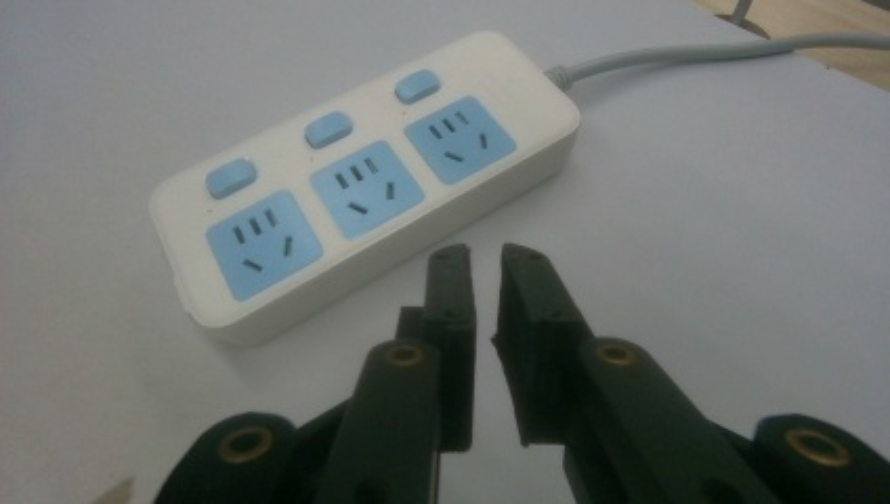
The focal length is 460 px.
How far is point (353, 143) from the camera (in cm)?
18.4
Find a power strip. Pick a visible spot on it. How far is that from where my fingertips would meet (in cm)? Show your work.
Where the fingertips would meet: pixel (480, 278), depth: about 11.2 cm
Power strip: pixel (301, 213), depth: about 16.9 cm
Ahead = object depth - fingertip depth = 16.9 - 11.2 = 5.7 cm
Right of the fingertips: about -6.2 cm
Down from the fingertips: about -2.1 cm
Total distance = sqrt(ahead^2 + right^2 + down^2) = sqrt(5.7^2 + (-6.2)^2 + (-2.1)^2) = 8.7 cm
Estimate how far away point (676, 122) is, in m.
0.222
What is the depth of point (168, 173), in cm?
21.5
